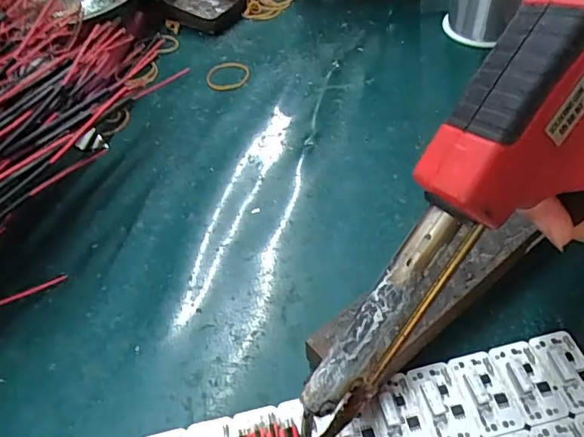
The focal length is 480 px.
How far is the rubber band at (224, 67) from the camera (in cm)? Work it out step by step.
Endpoints: (206, 81), (250, 72)
True size ≈ 3.6 cm
Size in the image = √((250 - 206)² + (81 - 72)²) = 45 px
Depth = focal length · true size / size in the image = 480 · 3.6 / 45 = 38.4 cm
